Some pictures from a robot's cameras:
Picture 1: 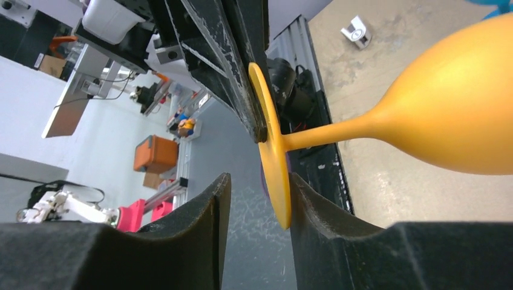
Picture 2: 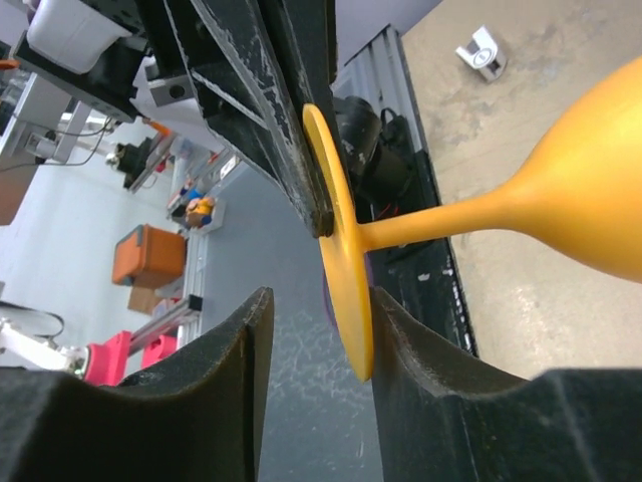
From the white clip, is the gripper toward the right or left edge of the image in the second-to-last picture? Left.
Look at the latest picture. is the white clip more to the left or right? Right.
